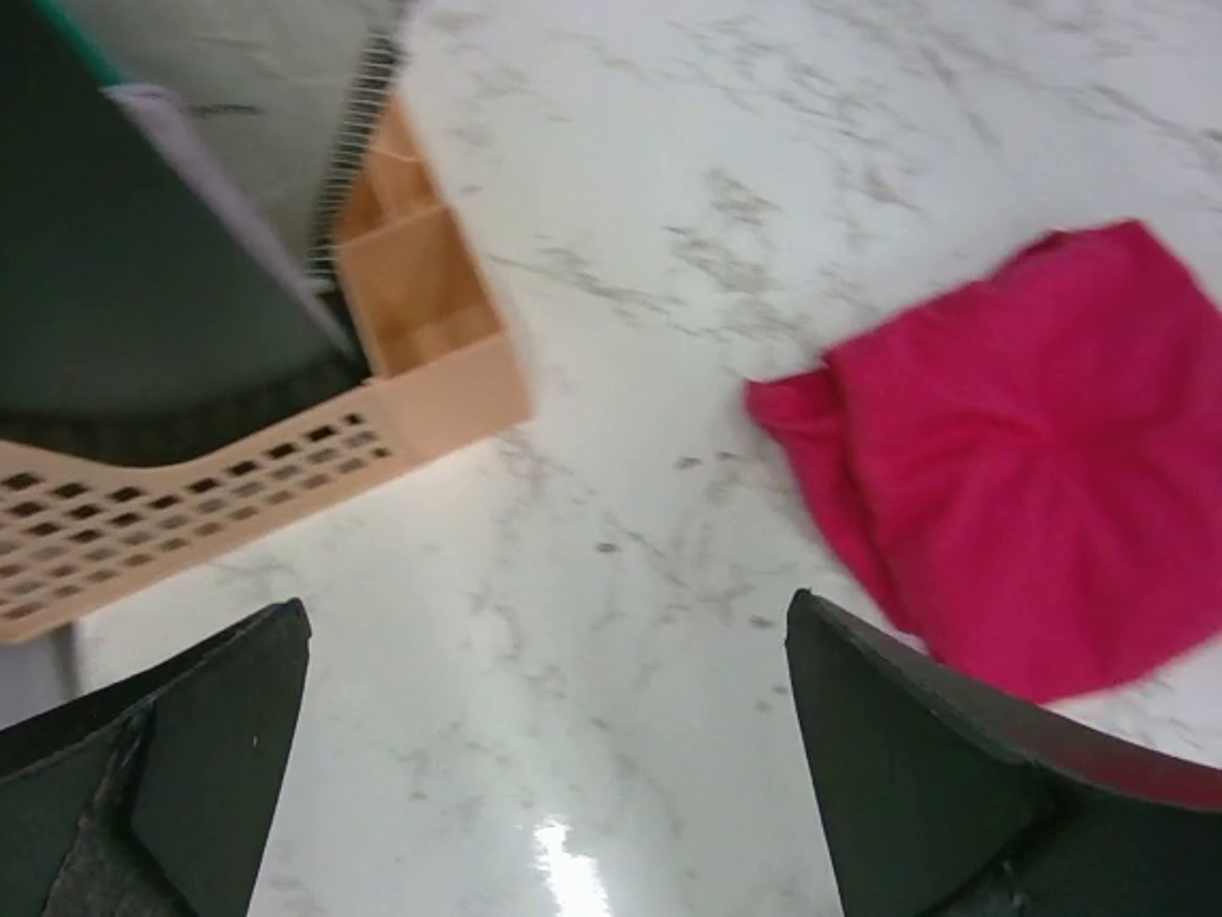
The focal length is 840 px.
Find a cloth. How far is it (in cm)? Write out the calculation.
Location: (1005, 453)
Opposite edges: (948, 292), (1140, 675)
Size in pixels = sqrt((1140 - 948)**2 + (675 - 292)**2) = 428 px
Physical size ~ 19.6 cm
Depth = focal length * physical size / size in pixels = 840 * 19.6 / 428 = 38.5 cm
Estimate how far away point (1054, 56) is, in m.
0.50
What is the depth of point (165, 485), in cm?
38.7
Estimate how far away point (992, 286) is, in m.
0.41
